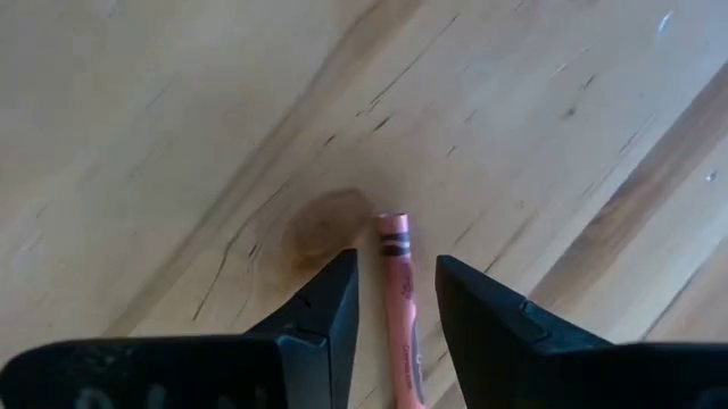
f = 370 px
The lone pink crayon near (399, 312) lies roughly 1.6 cm from the fingertips.
